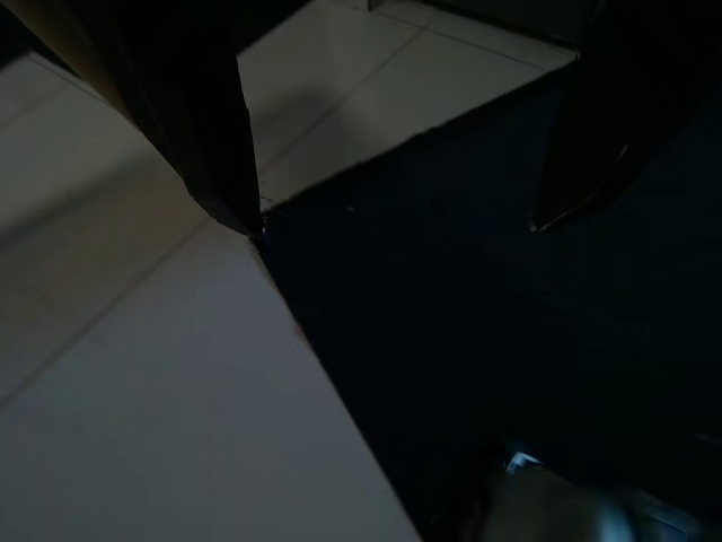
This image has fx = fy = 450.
**distance camera the spot at pixel x=411, y=133
A rough figure will do.**
Approx. 801 millimetres

**Straight-line distance, the spot at pixel x=188, y=155 to the spot at pixel x=408, y=87? A rough figure will do.**
Approx. 853 millimetres

**depth of the spot at pixel x=408, y=87
A rough figure will do.**
Approx. 846 millimetres

**What is the depth value of the spot at pixel x=166, y=121? A rough figure will do.**
Approx. 70 millimetres

**Need depth of the spot at pixel x=282, y=202 from the camera. A rough figure will do.**
Approx. 754 millimetres

**What's the straight distance from the spot at pixel x=388, y=51 over to the spot at pixel x=166, y=121? A rough figure will do.**
Approx. 938 millimetres

**Find the depth of the spot at pixel x=406, y=26. A rough figure will do.**
Approx. 924 millimetres

